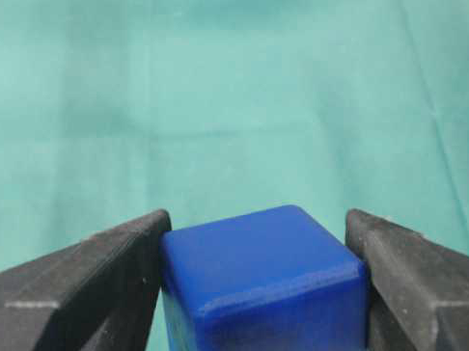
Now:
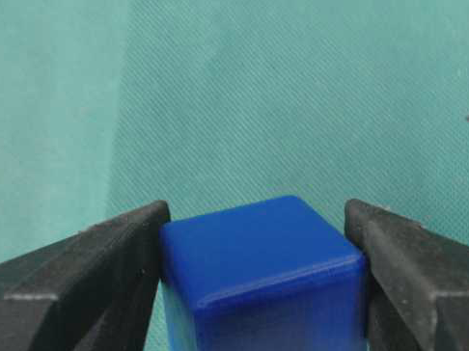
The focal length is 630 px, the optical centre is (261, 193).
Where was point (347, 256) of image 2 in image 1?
moved
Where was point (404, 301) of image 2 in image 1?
on the gripper
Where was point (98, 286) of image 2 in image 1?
on the gripper
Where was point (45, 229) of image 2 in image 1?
hidden
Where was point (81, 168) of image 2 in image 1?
hidden
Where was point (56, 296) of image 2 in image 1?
on the gripper
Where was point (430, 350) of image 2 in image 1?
on the gripper
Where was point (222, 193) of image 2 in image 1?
hidden
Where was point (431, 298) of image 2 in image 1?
on the gripper
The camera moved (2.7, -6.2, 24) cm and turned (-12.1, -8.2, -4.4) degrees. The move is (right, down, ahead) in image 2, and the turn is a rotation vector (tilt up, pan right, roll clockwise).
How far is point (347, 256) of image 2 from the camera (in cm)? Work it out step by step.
Same point in image 1: it moved, so can't triangulate
Depth by eye ≈ 13.5 cm
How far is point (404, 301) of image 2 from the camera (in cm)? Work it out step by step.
Same point in image 1: it moves with the camera, so can't triangulate
Depth by eye ≈ 10.9 cm
